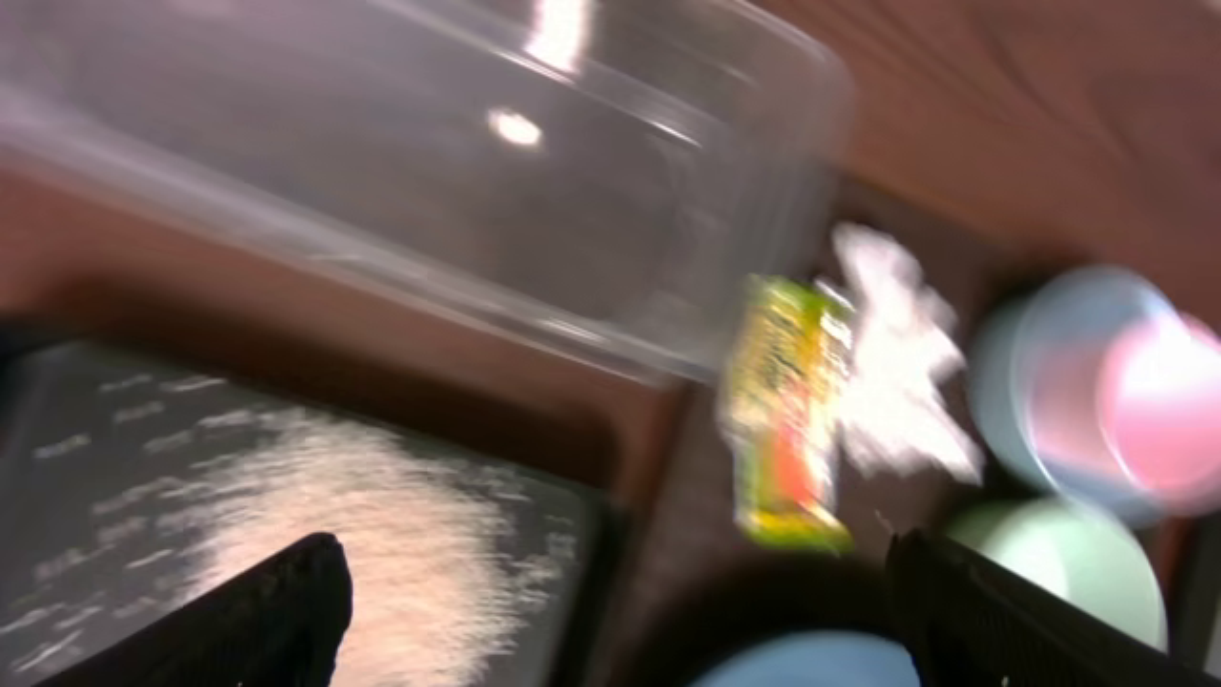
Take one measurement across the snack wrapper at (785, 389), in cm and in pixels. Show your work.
Physical size ≈ 13.4 cm
Opposite edges: (784, 544), (786, 281)
Apparent size = √((786 − 784)² + (544 − 281)²) = 263 px
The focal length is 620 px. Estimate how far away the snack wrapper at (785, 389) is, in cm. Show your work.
Depth = focal length × physical size ÷ apparent size = 620 × 13.4 ÷ 263 = 31.6 cm
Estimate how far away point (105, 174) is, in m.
0.265
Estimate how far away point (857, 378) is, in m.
0.317
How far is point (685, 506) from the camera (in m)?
0.313
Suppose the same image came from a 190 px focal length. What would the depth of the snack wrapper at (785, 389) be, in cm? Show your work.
Depth = focal length × physical size ÷ apparent size = 190 × 13.4 ÷ 263 = 9.7 cm
